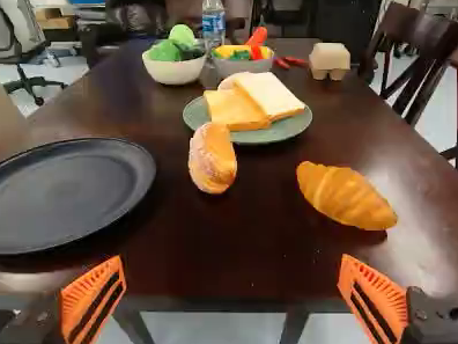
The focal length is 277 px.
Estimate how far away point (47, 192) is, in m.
0.38
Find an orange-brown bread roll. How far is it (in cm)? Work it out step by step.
Pixel: (213, 158)
Edge pixels: (188, 162), (235, 154)
Span in the image = √((235 - 188)² + (162 - 154)²) = 48 px
Real span ≈ 6.5 cm
Distance = focal length × real span / span in the image = 277 × 6.5 / 48 = 37.5 cm
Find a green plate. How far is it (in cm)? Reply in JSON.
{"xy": [255, 137], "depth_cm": 50.2}
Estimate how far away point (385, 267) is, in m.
0.29
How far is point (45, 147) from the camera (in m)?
0.45
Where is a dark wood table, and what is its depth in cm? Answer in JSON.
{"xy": [232, 268], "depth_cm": 29.4}
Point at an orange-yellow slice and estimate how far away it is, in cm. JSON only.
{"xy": [236, 111], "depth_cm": 52.5}
